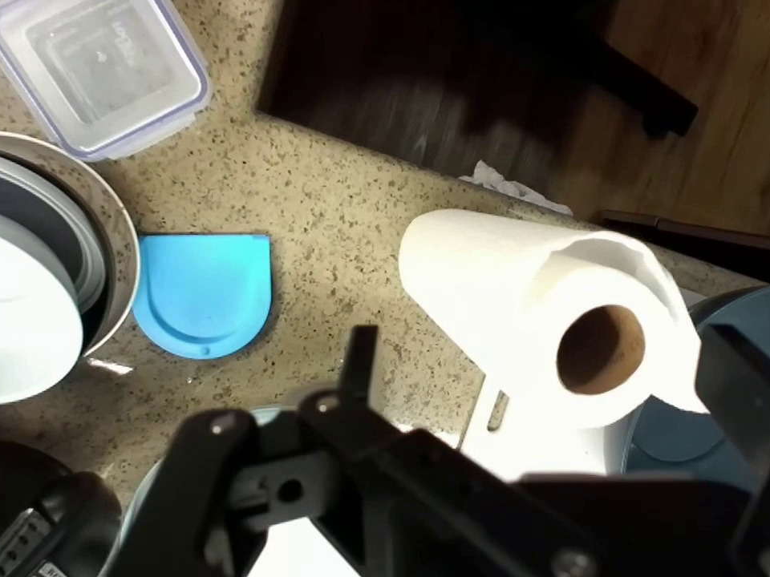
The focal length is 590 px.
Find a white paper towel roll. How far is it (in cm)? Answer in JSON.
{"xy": [469, 273], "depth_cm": 31.8}
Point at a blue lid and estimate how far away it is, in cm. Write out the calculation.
Location: (204, 292)
Endpoints: (202, 234), (202, 359)
Apparent span = 359 - 234 = 125 px
Physical span ≈ 10.3 cm
Depth = focal length * physical span / apparent span = 590 * 10.3 / 125 = 48.6 cm
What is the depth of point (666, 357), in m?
0.274
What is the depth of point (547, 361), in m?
0.261
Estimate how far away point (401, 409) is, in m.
0.548
